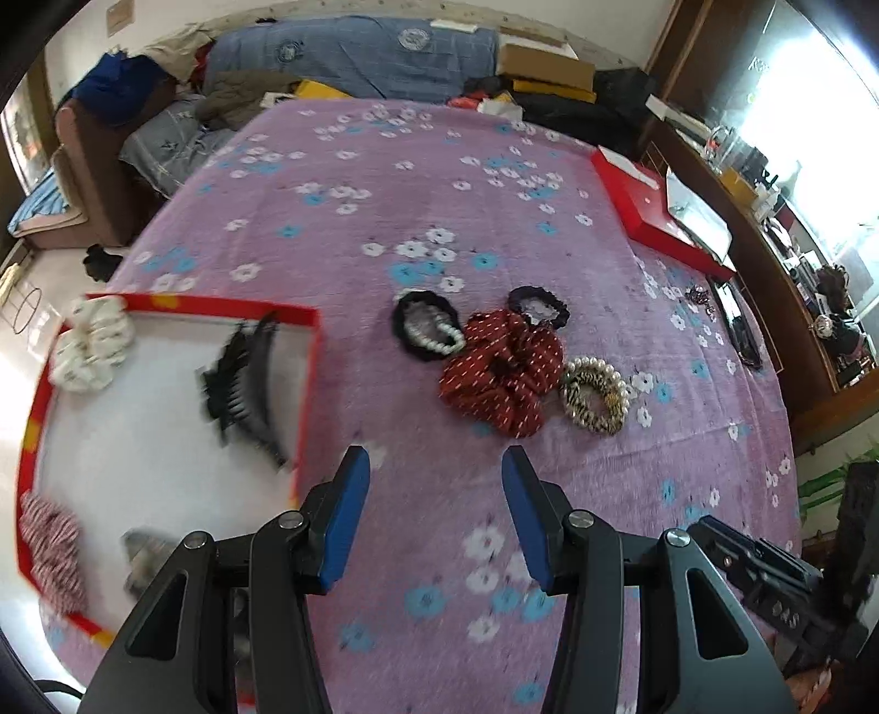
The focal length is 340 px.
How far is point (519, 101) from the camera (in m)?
0.880
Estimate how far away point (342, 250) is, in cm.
28.3
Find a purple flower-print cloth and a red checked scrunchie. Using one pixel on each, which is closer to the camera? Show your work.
Purple flower-print cloth: at (334, 206), depth ≈ 31.0 cm
Red checked scrunchie: at (511, 363), depth ≈ 22.8 cm
Depths: 22.8 < 31.0
Closer to the camera: red checked scrunchie
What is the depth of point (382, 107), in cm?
43.7
